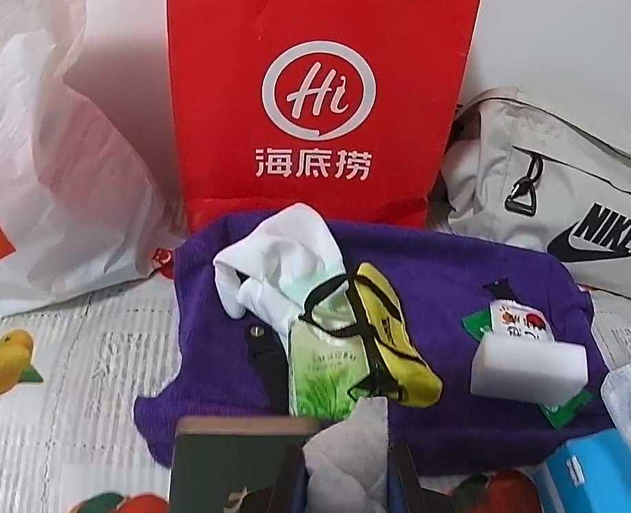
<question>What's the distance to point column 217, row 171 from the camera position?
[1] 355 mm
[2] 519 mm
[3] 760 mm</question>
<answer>1</answer>
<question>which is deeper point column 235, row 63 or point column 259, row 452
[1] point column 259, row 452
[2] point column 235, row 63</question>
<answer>2</answer>
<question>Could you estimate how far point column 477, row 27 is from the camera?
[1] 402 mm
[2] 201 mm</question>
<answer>1</answer>
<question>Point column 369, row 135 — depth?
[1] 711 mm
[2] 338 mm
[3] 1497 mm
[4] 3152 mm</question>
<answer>2</answer>
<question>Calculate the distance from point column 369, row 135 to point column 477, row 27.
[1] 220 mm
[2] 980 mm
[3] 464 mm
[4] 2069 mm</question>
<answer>1</answer>
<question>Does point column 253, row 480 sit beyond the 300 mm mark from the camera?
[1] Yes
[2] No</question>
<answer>2</answer>
